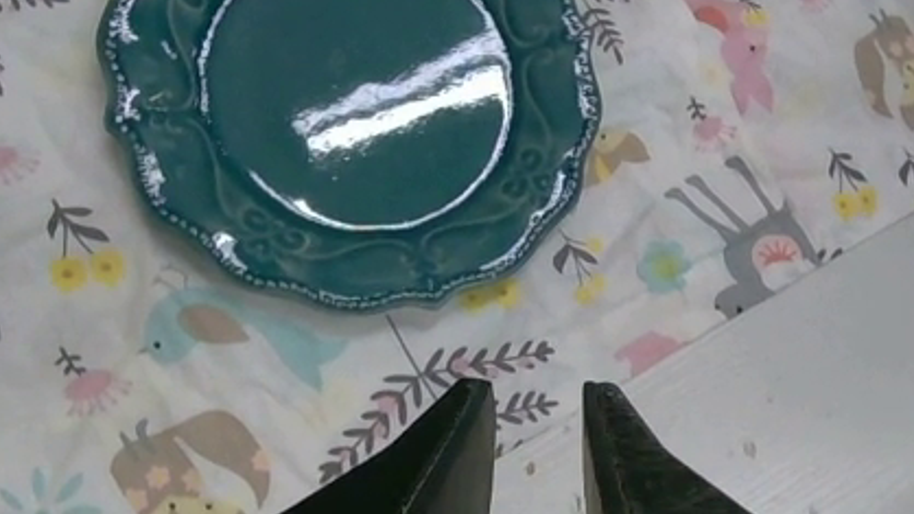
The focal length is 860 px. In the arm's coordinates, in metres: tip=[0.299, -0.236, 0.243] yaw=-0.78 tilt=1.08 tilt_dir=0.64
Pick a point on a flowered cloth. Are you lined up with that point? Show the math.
Flowered cloth: at (71, 377)
Going straight down, the gripper lands at: (407, 431)
Error right in the picture ≈ -0.133 m
Error up in the picture ≈ 0.021 m
Picture right, in the arm's axes = (cos(yaw), sin(yaw)) = (cos(-0.78), sin(-0.78)) = (0.711, -0.703)
Picture up, in the arm's axes = (-sin(yaw), cos(yaw)) = (0.703, 0.711)
Move = error right × picture right + error up × picture up = -0.133 × (0.711, -0.703) + 0.021 × (0.703, 0.711) = (-0.080, 0.108) m
New position = tip + move = (0.299, -0.236) + (-0.080, 0.108) = (0.219, -0.128) m
Distance to move = √((-0.080)² + 0.108²) = 0.134 m
Lined up (within 0.02 m)? 0.134 ≥ 0.02, so no
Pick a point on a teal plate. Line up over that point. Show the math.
Teal plate: at (353, 92)
Going straight down, the gripper lands at: (407, 431)
Error right in the picture ≈ -0.029 m
Error up in the picture ≈ 0.146 m
Picture right, in the arm's axes = (cos(yaw), sin(yaw)) = (cos(-0.78), sin(-0.78)) = (0.711, -0.703)
Picture up, in the arm's axes = (-sin(yaw), cos(yaw)) = (0.703, 0.711)
Move = error right × picture right + error up × picture up = -0.029 × (0.711, -0.703) + 0.146 × (0.703, 0.711) = (0.082, 0.124) m
New position = tip + move = (0.299, -0.236) + (0.082, 0.124) = (0.381, -0.112) m
Distance to move = √(0.082² + 0.124²) = 0.149 m
Already lined up (within 0.02 m)? 0.149 ≥ 0.02, so no
